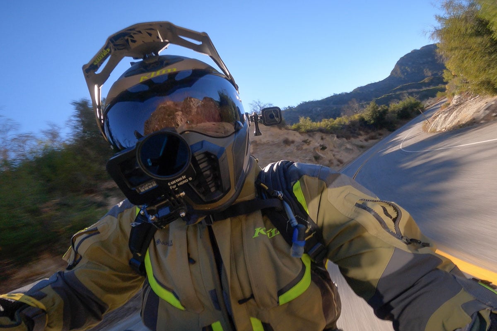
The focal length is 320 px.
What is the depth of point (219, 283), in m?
0.462
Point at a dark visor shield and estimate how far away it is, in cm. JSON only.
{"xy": [174, 107], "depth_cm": 53.7}
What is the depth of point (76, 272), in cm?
54.7
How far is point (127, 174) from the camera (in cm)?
46.3
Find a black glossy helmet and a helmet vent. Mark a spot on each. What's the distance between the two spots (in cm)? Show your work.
Black glossy helmet: pixel (175, 114), depth ~ 53.6 cm
Helmet vent: pixel (207, 176), depth ~ 49.9 cm
Offset in the image plane ~ 11.6 cm
Depth offset = 53.6 - 49.9 = 3.7 cm
Distance = sqrt(offset in the image plane**2 + depth offset**2) = sqrt(11.6**2 + 3.7**2) = 12.2 cm
